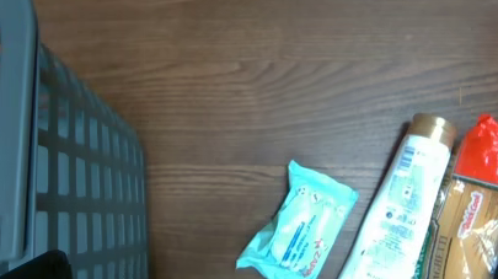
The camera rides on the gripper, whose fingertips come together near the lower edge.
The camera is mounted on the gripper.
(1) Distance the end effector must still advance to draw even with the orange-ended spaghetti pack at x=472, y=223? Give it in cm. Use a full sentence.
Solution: The orange-ended spaghetti pack at x=472, y=223 lies ahead of the gripper tips, along the gripper axis, by 23.0cm.
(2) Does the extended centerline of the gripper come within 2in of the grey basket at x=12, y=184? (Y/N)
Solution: N
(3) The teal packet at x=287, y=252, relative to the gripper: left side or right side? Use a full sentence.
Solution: With the gripper as reference, the teal packet at x=287, y=252 sits to the right.
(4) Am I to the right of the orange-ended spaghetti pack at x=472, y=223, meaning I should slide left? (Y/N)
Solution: N
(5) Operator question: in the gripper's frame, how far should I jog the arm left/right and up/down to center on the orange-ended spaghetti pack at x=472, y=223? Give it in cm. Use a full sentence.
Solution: The in-plane displacement from the gripper axis to the orange-ended spaghetti pack at x=472, y=223 amounts to 18.7cm right and 17.1cm down.
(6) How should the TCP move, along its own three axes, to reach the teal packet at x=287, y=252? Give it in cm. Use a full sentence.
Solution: The hand-frame displacement from the fingertips to the teal packet at x=287, y=252 is 1.1cm right, 21.1cm down and 23.5cm forward.
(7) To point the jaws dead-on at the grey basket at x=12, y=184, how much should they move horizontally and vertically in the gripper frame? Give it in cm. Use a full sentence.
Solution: The in-plane displacement from the gripper axis to the grey basket at x=12, y=184 amounts to 11.2cm left and 2.3cm down.
